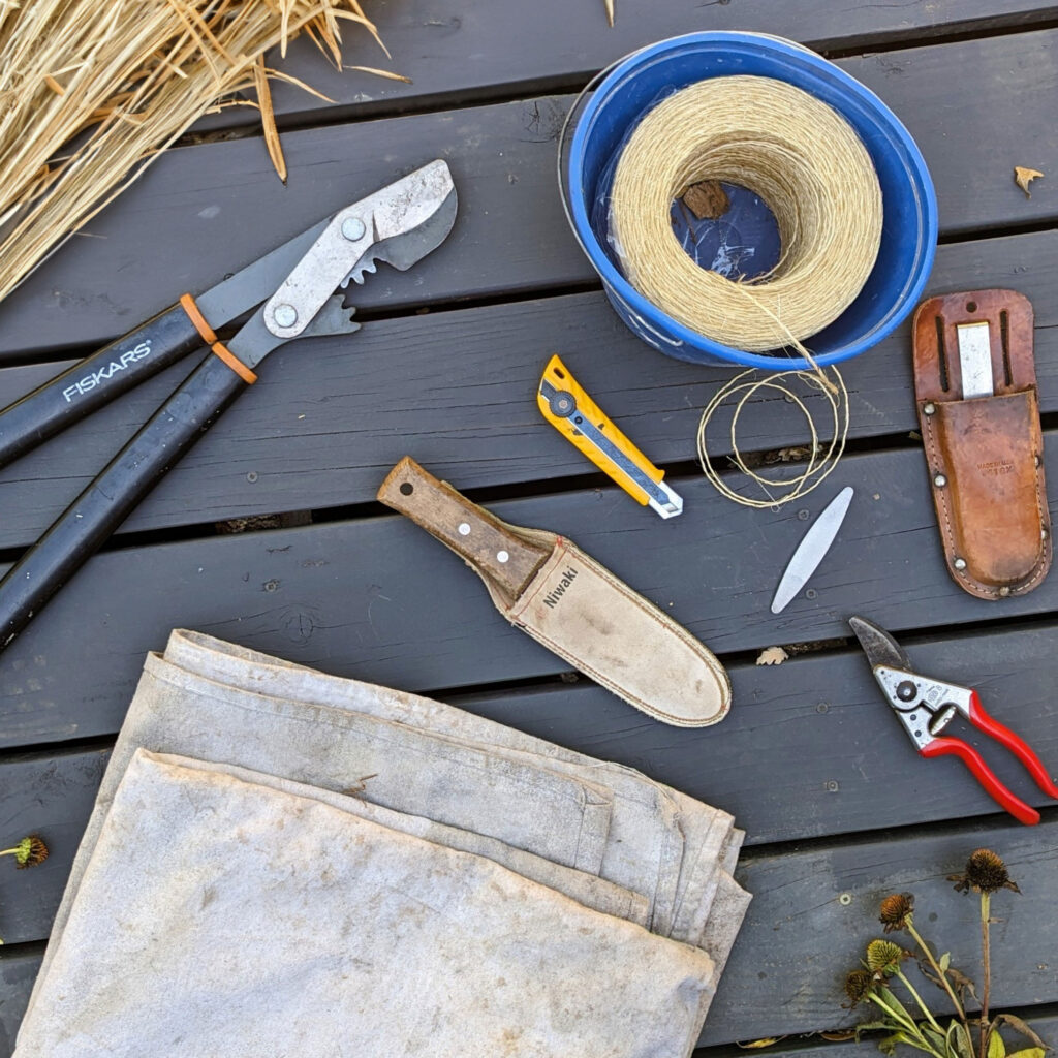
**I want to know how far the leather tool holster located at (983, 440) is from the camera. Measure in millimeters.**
988 mm

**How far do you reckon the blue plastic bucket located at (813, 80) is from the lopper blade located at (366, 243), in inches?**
13.5 in

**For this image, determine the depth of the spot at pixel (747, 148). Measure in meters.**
0.906 m

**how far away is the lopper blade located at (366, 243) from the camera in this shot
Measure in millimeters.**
949 mm

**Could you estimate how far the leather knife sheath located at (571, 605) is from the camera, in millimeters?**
974 mm

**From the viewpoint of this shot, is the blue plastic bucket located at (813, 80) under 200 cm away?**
yes

